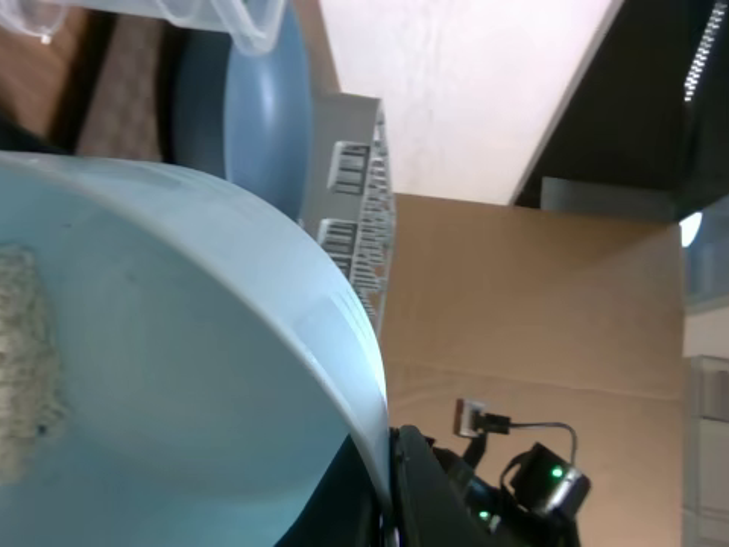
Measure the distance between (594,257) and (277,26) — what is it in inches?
43.19

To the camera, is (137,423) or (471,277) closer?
(137,423)

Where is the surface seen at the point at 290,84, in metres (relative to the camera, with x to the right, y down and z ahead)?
(-0.066, -0.169, 0.443)

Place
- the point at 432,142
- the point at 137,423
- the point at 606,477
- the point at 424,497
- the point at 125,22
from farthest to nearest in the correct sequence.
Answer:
the point at 606,477
the point at 432,142
the point at 125,22
the point at 137,423
the point at 424,497

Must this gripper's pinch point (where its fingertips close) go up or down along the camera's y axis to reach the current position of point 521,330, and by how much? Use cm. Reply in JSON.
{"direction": "down", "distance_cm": 9.5}

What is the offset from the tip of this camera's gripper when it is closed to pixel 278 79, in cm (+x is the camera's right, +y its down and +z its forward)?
(-7.8, -20.5, 34.2)

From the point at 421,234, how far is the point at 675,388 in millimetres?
660

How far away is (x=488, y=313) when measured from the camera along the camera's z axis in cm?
112.4

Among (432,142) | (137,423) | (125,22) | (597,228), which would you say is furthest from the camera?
(597,228)

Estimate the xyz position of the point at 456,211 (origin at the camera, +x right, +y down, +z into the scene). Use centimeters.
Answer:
(22.1, -14.8, 118.3)

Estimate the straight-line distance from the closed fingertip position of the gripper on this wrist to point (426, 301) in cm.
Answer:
105.6

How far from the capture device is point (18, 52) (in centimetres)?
20.8

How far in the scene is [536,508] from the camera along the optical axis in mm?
511

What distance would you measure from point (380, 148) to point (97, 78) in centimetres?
49.0

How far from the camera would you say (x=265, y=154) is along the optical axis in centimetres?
45.7

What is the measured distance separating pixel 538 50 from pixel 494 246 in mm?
559

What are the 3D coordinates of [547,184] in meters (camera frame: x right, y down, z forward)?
(0.428, -0.207, 1.139)

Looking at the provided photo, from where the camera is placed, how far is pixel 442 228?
1176 millimetres

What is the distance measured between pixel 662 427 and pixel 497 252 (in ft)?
1.72

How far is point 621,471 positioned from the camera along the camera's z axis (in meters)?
1.04

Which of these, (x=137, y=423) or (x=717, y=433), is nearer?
(x=137, y=423)

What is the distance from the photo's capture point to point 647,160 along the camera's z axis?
0.99 meters

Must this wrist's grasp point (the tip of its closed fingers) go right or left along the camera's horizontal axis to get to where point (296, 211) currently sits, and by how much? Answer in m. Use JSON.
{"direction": "left", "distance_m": 0.065}

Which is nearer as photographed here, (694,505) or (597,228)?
(597,228)

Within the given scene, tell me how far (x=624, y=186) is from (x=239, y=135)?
3.192 ft

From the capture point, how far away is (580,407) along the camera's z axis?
3.498 ft

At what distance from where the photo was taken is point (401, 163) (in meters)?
1.04
